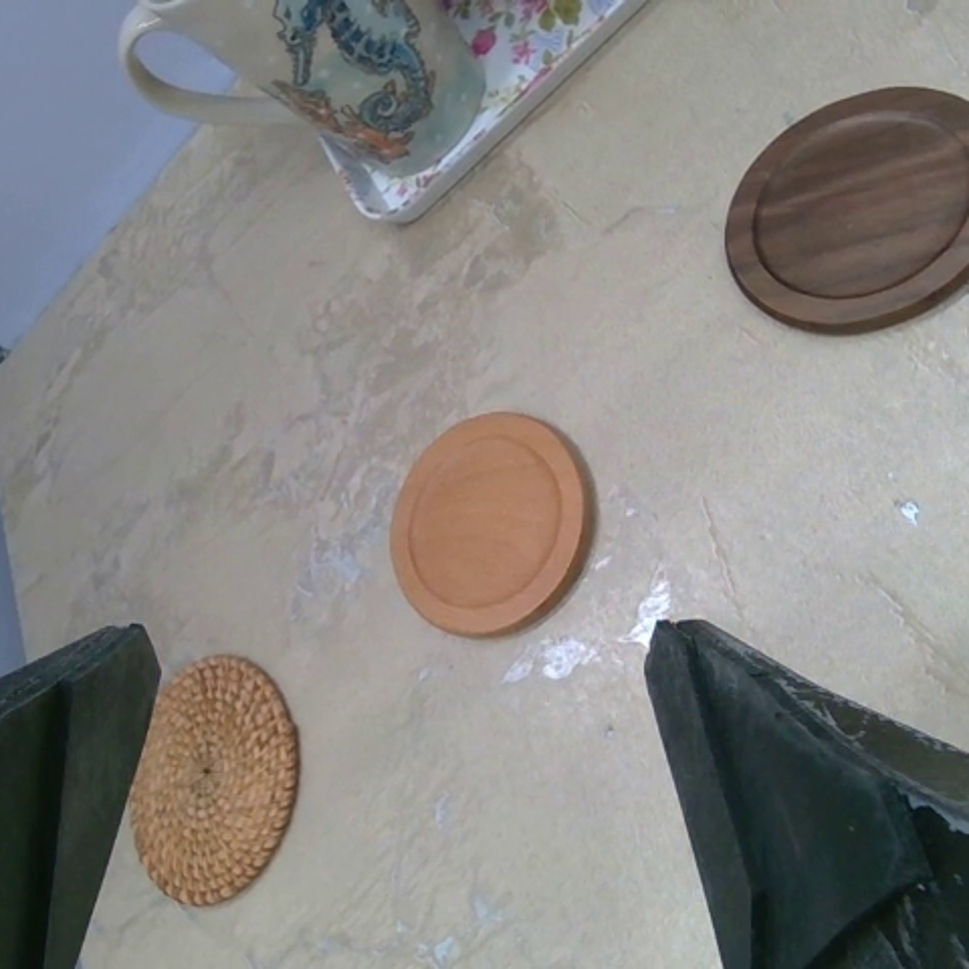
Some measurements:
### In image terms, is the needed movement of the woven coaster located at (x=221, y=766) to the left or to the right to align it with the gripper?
Right

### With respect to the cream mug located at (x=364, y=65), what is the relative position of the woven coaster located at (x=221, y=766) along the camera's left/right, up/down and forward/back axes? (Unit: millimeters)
Left by 67 mm, down by 301 mm, forward by 26 mm

